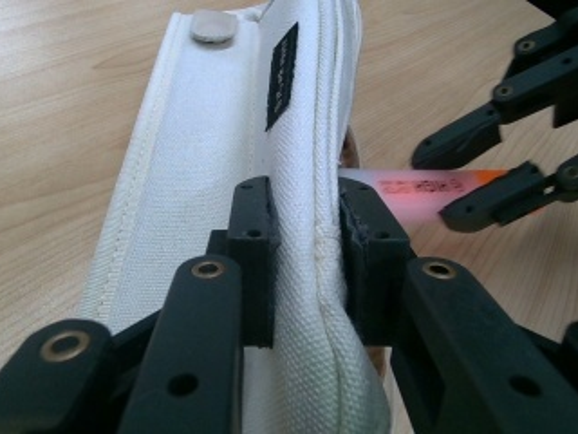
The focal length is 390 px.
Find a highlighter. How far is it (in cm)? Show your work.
Location: (425, 190)
Edge pixels: (424, 170), (424, 221)
Size in pixels = 221 − 170 = 51 px
Real size ≈ 2.3 cm
Distance = focal length × real size ÷ size in pixels = 390 × 2.3 ÷ 51 = 17.6 cm
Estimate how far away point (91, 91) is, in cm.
20.4
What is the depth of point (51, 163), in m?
0.176
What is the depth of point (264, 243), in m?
0.082
